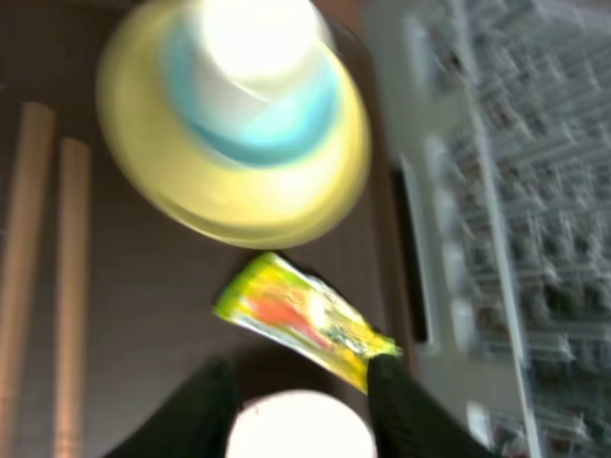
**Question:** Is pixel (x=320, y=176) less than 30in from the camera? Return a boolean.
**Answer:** true

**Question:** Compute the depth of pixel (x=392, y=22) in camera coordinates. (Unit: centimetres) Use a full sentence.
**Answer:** Pixel (x=392, y=22) lies at roughly 33.2cm from the camera.

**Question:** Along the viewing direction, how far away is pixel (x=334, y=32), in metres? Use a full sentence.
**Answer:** The range from the camera to pixel (x=334, y=32) is 0.352m.

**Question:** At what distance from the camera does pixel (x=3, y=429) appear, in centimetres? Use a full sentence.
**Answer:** The camera is separated from pixel (x=3, y=429) by 21.0cm.

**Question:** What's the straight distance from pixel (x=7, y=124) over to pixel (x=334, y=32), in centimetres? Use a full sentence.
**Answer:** Pixel (x=7, y=124) and pixel (x=334, y=32) are 25.4cm apart.

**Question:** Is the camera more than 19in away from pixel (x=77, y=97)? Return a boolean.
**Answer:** false

